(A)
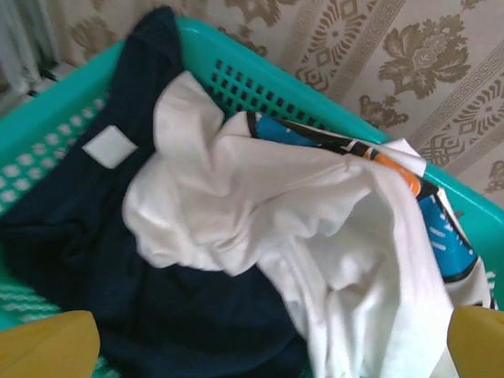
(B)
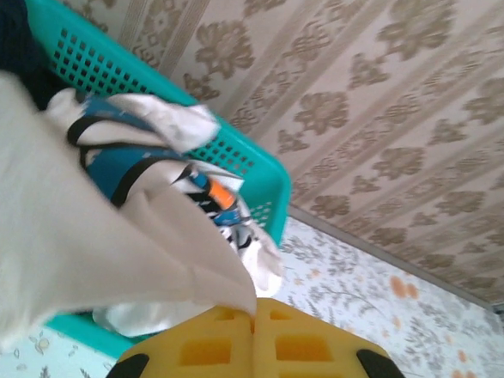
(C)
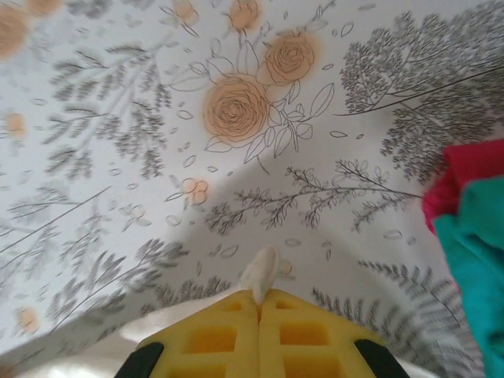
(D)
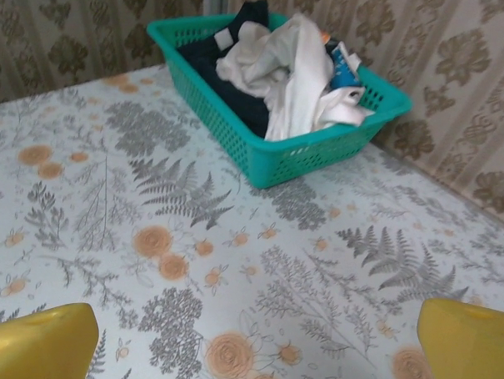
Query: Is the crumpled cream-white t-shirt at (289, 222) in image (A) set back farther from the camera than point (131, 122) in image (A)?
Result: Nope.
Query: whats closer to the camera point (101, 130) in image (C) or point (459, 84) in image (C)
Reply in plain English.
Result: Point (459, 84) in image (C) is closest.
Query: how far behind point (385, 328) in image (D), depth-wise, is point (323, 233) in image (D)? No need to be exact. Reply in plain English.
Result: My estimate is 75 mm.
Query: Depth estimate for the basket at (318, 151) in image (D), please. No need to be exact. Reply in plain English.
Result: I'd say 408 mm.
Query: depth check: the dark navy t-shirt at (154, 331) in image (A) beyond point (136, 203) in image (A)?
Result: Nope.
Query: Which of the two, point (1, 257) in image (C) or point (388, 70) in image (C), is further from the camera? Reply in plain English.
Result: I'd go with point (1, 257) in image (C).
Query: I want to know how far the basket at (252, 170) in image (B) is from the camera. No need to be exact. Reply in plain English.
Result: The depth is 410 mm.
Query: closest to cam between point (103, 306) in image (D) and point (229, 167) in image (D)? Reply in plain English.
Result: It's point (103, 306) in image (D).
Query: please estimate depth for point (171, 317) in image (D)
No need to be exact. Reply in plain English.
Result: I'd estimate 303 mm.
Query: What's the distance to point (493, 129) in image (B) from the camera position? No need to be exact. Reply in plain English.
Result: It's roughly 406 mm from the lens.
